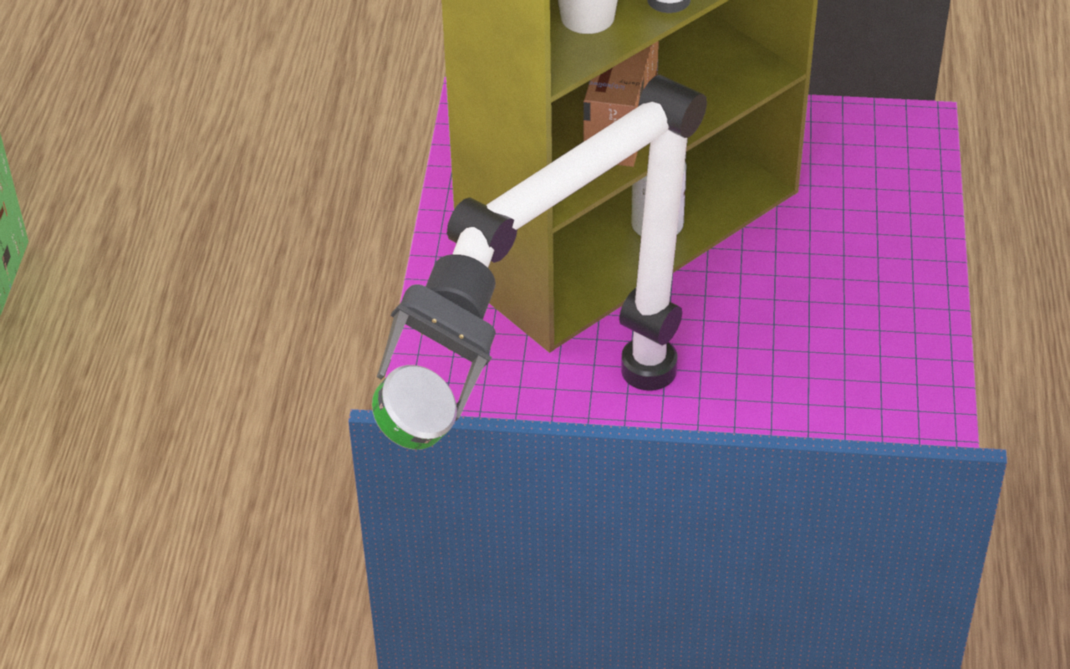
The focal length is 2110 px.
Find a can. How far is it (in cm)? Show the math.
Location: (414, 407)
Edge pixels: (385, 378), (442, 435)
Size in pixels = sqrt((442 - 385)**2 + (435 - 378)**2) = 81 px
Physical size ~ 8.3 cm
Depth = focal length * physical size / size in pixels = 2110 * 8.3 / 81 = 216.2 cm
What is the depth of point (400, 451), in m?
2.516
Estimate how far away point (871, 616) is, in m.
2.660
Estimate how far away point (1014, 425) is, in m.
3.767
